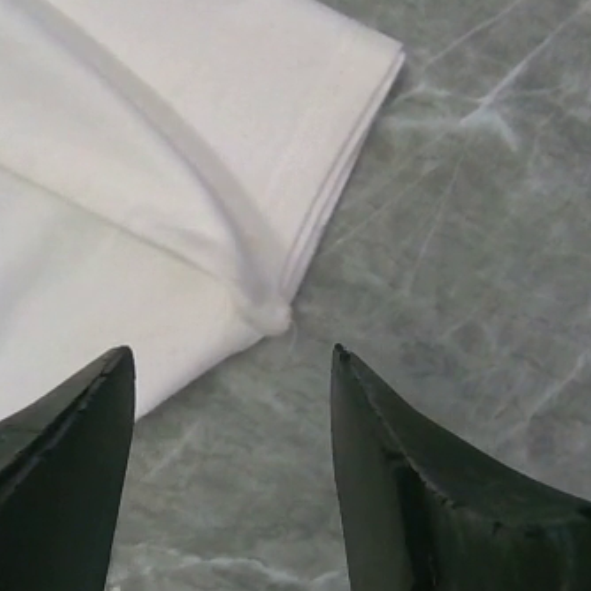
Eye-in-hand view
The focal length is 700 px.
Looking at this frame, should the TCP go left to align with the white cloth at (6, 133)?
yes

